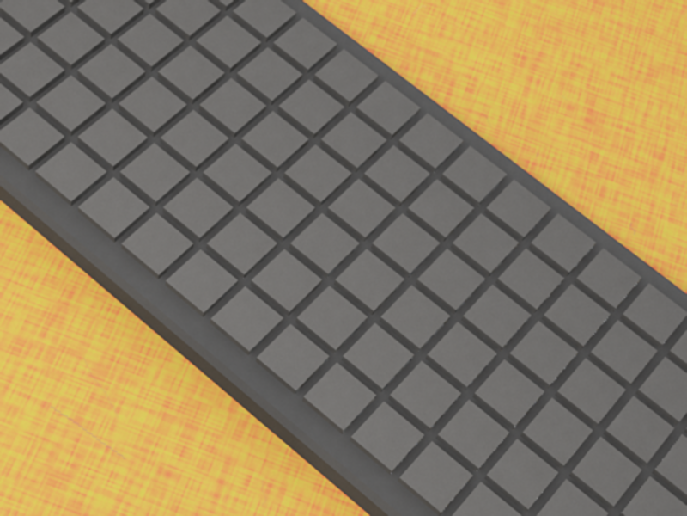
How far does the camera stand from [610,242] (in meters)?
0.489

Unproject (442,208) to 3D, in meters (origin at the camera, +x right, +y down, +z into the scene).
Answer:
(0.033, -0.016, 0.481)

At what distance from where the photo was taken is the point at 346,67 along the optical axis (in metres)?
0.504

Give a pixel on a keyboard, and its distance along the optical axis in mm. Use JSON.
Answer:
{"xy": [346, 258], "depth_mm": 469}

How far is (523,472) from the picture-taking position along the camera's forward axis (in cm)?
43.9

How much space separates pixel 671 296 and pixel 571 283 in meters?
0.034

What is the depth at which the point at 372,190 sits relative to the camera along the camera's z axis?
1.576ft

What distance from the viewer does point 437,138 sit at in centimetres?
49.5

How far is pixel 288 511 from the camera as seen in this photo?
1.440 ft

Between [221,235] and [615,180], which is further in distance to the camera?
[615,180]

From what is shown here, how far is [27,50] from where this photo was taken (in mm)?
487

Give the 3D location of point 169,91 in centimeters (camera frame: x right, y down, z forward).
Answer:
(-5.9, -5.6, 48.7)

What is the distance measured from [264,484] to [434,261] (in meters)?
0.093

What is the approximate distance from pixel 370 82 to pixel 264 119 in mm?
41

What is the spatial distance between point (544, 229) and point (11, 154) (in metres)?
0.177

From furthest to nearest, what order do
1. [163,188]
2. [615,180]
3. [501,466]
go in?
[615,180]
[163,188]
[501,466]

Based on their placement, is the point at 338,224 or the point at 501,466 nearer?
the point at 501,466

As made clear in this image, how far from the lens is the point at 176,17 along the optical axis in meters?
0.503
